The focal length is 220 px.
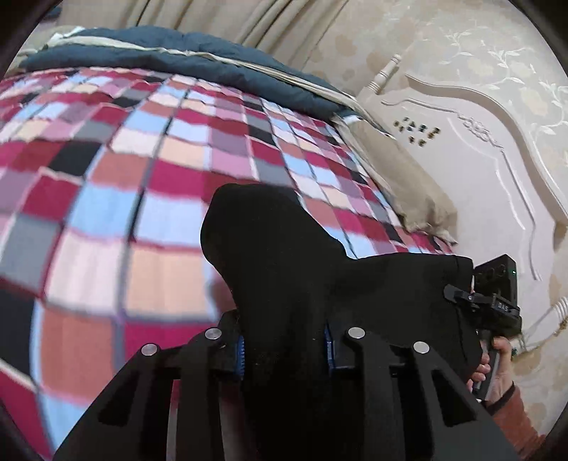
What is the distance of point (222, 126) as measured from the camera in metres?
0.331

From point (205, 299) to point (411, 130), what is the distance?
1116 mm

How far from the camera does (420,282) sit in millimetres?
190

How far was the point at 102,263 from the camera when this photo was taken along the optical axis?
0.381ft

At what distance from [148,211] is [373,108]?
1.330 meters

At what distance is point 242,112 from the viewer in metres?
0.416

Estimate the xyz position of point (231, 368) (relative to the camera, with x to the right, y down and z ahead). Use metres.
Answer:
(-0.018, 0.047, 0.066)

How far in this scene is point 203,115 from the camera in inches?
12.89

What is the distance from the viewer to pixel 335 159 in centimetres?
52.0

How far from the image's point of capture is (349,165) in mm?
551

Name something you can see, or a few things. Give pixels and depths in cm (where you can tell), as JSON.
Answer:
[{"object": "headboard", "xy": [479, 170]}, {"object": "black pants", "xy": [277, 255], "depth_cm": 11.7}, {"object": "checkered quilt", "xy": [142, 177], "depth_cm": 18.1}]

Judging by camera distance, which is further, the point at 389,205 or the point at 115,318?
the point at 389,205

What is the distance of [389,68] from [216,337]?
1573 millimetres

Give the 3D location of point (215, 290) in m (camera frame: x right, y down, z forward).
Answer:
(-0.053, 0.042, 0.159)

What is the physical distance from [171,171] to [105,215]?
0.309 feet

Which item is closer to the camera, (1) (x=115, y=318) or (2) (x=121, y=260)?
(1) (x=115, y=318)

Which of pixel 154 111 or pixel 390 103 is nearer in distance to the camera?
pixel 154 111

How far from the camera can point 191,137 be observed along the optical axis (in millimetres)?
268
